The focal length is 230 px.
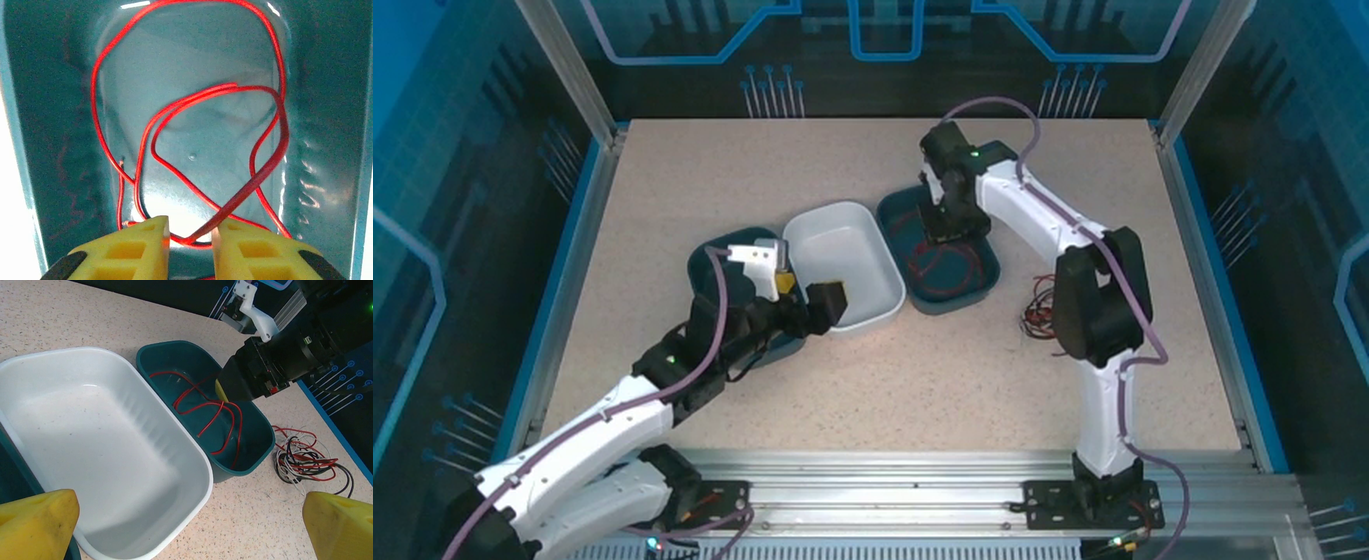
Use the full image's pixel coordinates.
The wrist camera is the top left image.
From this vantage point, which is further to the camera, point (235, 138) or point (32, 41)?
point (235, 138)

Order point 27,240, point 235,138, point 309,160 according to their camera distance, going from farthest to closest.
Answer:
1. point 27,240
2. point 235,138
3. point 309,160

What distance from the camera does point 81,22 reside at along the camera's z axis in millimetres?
141

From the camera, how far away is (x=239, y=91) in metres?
0.156

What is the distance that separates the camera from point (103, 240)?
0.071 m

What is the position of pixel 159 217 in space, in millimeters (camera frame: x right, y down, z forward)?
(-11, 29, 87)

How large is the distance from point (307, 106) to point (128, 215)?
0.149 m

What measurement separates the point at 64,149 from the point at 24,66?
1.96 inches

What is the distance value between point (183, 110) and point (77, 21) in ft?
0.281

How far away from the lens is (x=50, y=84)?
5.03 inches

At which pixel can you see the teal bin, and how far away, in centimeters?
(46, 145), 12.5 centimeters

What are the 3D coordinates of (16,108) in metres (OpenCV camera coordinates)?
(-0.080, -0.016, 0.107)

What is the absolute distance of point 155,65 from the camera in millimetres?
157

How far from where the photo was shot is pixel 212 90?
0.514 feet

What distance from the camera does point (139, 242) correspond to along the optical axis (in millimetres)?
71

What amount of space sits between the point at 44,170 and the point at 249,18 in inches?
6.02

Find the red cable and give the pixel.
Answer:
(247,186)

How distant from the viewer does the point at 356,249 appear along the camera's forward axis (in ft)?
0.350

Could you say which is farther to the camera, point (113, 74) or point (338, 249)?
point (113, 74)
